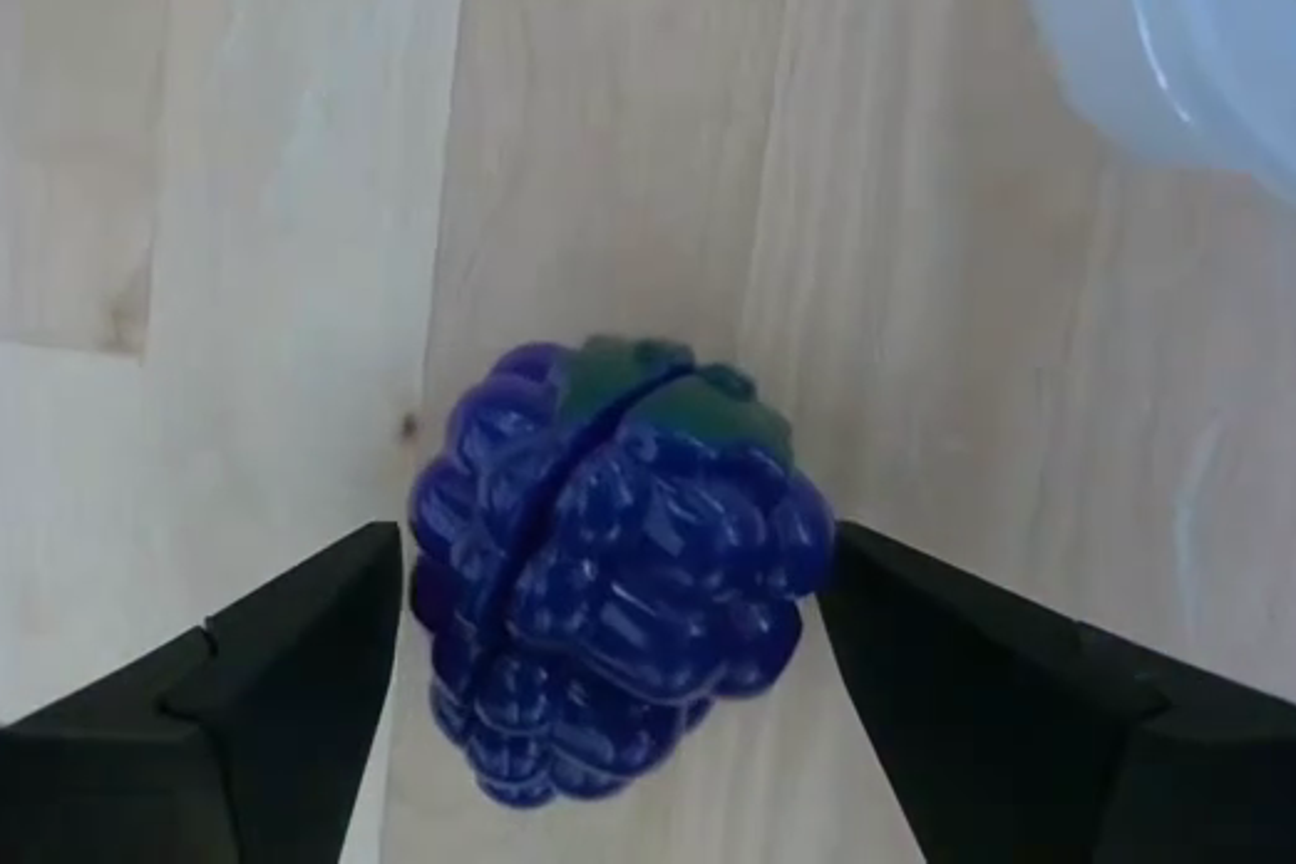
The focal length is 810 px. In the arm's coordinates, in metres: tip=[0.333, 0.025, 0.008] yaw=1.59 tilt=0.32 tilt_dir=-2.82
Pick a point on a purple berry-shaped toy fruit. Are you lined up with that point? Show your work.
Purple berry-shaped toy fruit: at (609, 567)
Spot straight below the gripper: (617, 563)
Gap right in the picture ≈ -0.001 m
Gap up in the picture ≈ 0.004 m
Picture right, in the arm's axes = (cos(yaw), sin(yaw)) = (cos(1.59), sin(1.59)) = (-0.019, 1.000)
Picture up, in the arm's axes = (-sin(yaw), cos(yaw)) = (-1.000, -0.019)
Move = gap right × picture right + gap up × picture up = -0.001 × (-0.019, 1.000) + 0.004 × (-1.000, -0.019) = (-0.004, -0.001) m
Target = tip + move = (0.333, 0.025) + (-0.004, -0.001) = (0.329, 0.024) m
Distance to move = √((-0.004)² + (-0.001)²) = 0.004 m
Lined up (within 0.02 m)? 0.004 < 0.02, so yes
